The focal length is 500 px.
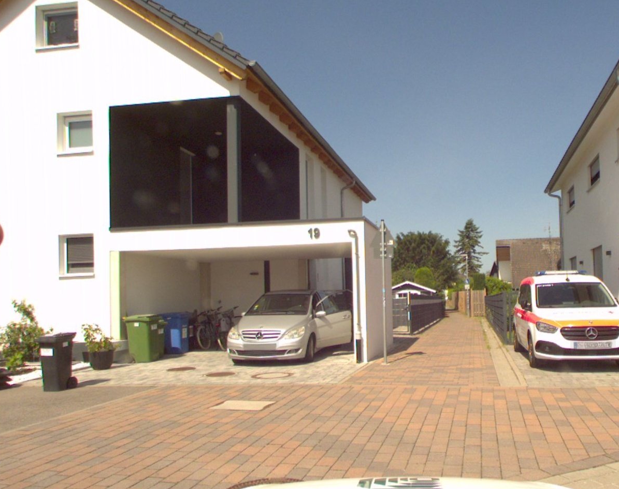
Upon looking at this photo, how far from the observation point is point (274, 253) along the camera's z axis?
1351 cm

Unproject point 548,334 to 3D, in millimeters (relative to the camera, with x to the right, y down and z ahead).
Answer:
(4150, 1527, 8075)

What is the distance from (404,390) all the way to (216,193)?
36.4ft

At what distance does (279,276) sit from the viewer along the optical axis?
51.8 ft

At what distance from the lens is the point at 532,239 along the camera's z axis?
56906 mm

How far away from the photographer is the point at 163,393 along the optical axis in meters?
7.98

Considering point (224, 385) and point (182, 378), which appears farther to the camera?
point (182, 378)

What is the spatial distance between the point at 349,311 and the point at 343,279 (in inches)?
336

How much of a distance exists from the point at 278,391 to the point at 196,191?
33.6ft

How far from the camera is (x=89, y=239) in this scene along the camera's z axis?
13.0m

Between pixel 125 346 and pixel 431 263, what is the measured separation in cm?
3266

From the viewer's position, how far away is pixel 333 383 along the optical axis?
7.89 meters

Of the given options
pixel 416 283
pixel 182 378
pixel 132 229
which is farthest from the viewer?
pixel 416 283

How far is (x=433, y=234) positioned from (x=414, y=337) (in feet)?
100

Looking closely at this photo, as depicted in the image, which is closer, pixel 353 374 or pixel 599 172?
pixel 353 374

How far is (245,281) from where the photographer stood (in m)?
16.1

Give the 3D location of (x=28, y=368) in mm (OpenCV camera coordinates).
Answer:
(-6077, 2744, 12123)

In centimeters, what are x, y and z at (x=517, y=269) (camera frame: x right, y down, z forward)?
(2336, 263, 5323)

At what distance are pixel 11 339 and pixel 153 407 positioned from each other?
24.5 feet

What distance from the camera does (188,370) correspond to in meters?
10.2

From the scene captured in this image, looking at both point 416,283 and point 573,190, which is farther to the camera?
point 416,283

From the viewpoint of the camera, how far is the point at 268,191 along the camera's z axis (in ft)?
52.8

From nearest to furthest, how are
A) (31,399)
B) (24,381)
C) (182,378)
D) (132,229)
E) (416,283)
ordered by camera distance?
(31,399) → (182,378) → (24,381) → (132,229) → (416,283)
